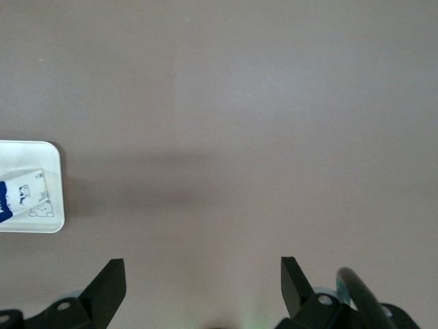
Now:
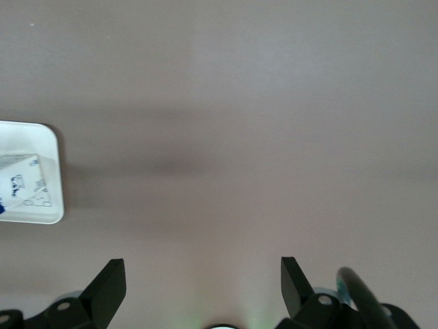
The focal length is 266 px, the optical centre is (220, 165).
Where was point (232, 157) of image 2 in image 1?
[214, 163]
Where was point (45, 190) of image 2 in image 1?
[48, 201]
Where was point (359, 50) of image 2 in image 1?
[315, 64]
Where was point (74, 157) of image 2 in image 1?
[74, 170]
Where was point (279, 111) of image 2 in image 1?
[252, 119]
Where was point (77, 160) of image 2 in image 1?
[77, 173]
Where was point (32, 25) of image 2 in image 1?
[41, 59]
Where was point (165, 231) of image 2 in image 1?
[158, 235]
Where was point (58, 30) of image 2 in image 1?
[62, 62]
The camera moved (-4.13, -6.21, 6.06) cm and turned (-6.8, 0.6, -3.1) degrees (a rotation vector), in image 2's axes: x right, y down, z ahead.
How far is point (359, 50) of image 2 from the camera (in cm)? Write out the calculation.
Match in image 1: (315, 64)
Lens distortion: small
Corrected for the turn = (315, 64) rotated by (6.8, -0.6, 3.1) degrees = (323, 32)
Shift in x = 323 − 359 = -36 px
Pixels from centre = 323 − 220 = 103 px
Depth = (focal length × move right − pixels from centre × move ahead) / shift = (266 × (-4.13) − 103 × 6.06) / (-36) = (-1098.58 − 624.18) / (-36) = -1722.76 / (-36) = 47.9 cm
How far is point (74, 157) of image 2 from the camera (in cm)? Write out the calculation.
Match in image 1: (74, 170)
Lens distortion: small
Corrected for the turn = (74, 170) rotated by (6.8, -0.6, 3.1) degrees = (70, 130)
Shift in y = 130 − 157 = -27 px
Pixels from centre = 130 − 165 = -35 px
Depth = (focal length × move down − pixels from centre × move ahead) / shift = (266 × (-6.21) − (-35) × 6.06) / (-27) = (-1651.86 − (-212.1)) / (-27) = -1439.76 / (-27) = 53.3 cm
